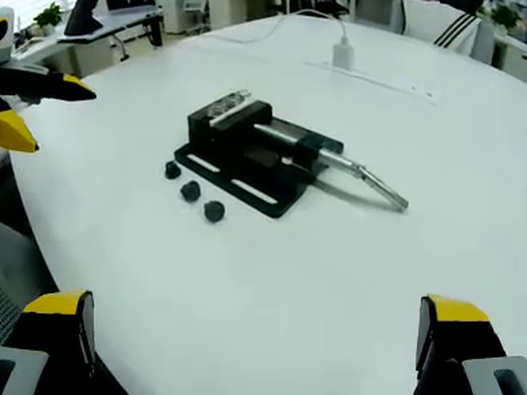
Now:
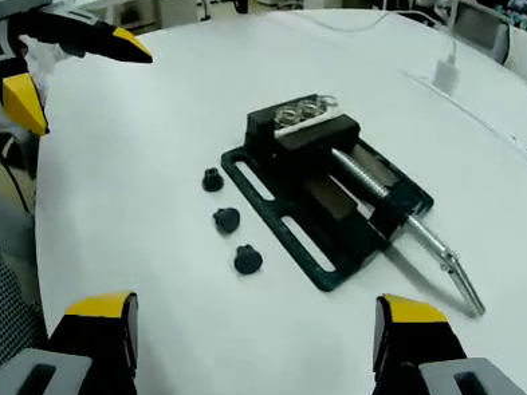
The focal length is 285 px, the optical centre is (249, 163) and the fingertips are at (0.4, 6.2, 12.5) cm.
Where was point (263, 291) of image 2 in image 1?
[229, 229]
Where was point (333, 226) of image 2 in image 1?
[268, 173]
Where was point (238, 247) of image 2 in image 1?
[204, 204]
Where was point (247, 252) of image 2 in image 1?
[212, 205]
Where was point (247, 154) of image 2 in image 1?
[193, 148]
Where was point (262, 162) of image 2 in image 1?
[205, 149]
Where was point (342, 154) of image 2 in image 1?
[262, 126]
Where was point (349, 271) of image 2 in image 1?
[289, 199]
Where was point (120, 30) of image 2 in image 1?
[66, 75]
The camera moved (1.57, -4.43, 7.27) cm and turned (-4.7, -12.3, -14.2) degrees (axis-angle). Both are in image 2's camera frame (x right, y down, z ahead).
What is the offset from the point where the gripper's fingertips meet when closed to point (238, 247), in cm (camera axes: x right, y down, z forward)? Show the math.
Match in image 1: (204, 204)
Lens distortion: small
Corrected for the turn = (204, 204) rotated by (4.7, 12.3, 14.2) degrees = (259, 176)
Parallax in y = 176 − 247 = -71 px
Pixels from centre = 176 − 163 = 13 px
Depth = (focal length × move down − pixels from centre × move ahead) ÷ parallax = (285 × (-4.43) − 13 × 7.27) ÷ (-71) = (-1262.55 − 94.51) ÷ (-71) = -1357.06 ÷ (-71) = 19.1 cm
Right of the camera ≈ -0.8 cm
Down from the camera ≈ 5.8 cm
Offset = (right, down, depth) − fingertips = (-0.8, 5.8, 19.1) − (0.4, 6.2, 12.5) = (-1.2, -0.4, 6.6) cm
Would closing now pinch that exact spot? no
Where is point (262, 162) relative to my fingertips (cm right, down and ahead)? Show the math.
Match in image 1: (205, 149)
Lens distortion: small
Corrected for the turn = (205, 149) rotated by (4.7, 12.3, 14.2) degrees = (274, 123)
Parallax in y = 123 − 162 = -39 px
Pixels from centre = 123 − 163 = -40 px
Depth = (focal length × move down − pixels from centre × move ahead) ÷ parallax = (285 × (-4.43) − (-40) × 7.27) ÷ (-39) = (-1262.55 − (-290.8)) ÷ (-39) = -971.75 ÷ (-39) = 24.9 cm
Right of the camera = (x − centre x) × depth ÷ focal length = (262 − 249) × 24.9 ÷ 285 = 1.1 cm
Down from the camera = (y − centre y) × depth ÷ focal length = (162 − 163) × 24.9 ÷ 285 = -0.1 cm
Offset = (right, down, depth) − fingertips = (1.1, -0.1, 24.9) − (0.4, 6.2, 12.5) = (0.7, -6.3, 12.4) cm
Would closing now pinch that exact spot? no
